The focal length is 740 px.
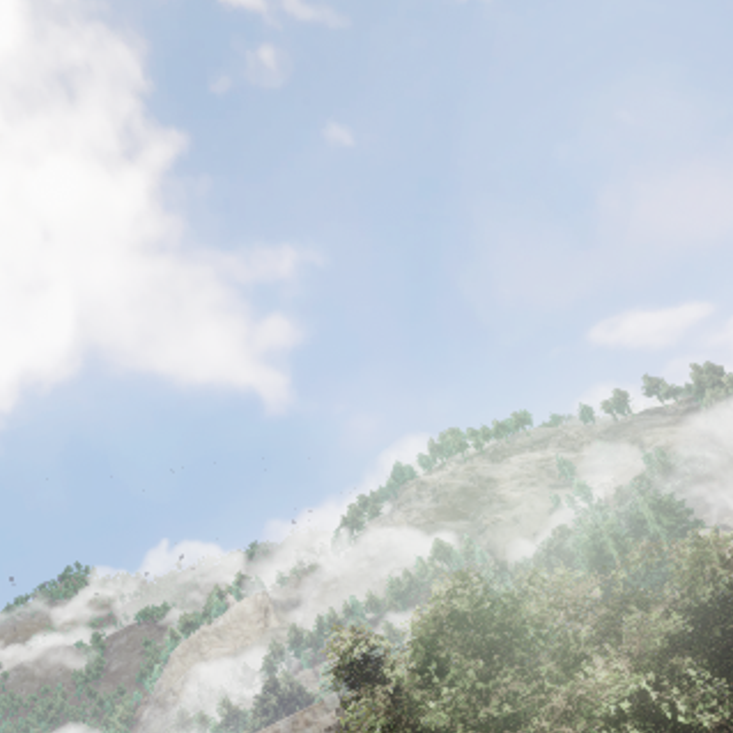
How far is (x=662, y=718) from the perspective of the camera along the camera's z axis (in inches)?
353

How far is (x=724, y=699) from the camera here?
923 cm

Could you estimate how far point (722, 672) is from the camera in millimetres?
11096

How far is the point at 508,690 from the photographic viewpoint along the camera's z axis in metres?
10.9

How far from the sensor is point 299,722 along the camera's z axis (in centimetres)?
2278

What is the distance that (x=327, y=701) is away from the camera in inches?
906

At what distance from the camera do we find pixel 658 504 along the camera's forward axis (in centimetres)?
6185
